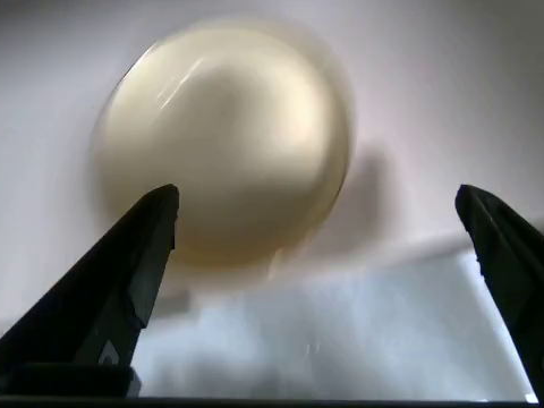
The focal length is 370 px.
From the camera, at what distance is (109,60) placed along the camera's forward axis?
0.286m

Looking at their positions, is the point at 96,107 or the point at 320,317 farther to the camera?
the point at 320,317

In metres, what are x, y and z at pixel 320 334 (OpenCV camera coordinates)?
(0.079, 0.214, 0.605)

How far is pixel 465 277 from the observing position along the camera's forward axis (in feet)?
1.846

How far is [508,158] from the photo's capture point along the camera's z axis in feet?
0.641

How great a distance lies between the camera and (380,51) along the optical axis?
0.226 meters

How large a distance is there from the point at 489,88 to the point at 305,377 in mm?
529

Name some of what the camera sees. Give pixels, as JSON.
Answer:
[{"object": "small cream bowl", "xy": [224, 147]}]

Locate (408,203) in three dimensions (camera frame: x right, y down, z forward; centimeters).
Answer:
(7.6, 0.0, 20.5)

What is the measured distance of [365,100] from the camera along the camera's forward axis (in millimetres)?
222

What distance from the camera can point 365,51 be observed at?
228 mm

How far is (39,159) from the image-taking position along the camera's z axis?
283 millimetres

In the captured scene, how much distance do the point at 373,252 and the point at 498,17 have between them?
0.157 meters

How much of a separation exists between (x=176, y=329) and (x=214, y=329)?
0.239 feet

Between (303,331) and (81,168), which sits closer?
(81,168)

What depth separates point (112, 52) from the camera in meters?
0.286

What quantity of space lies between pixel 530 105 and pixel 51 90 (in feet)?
1.074

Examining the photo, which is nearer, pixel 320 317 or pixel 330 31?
pixel 330 31
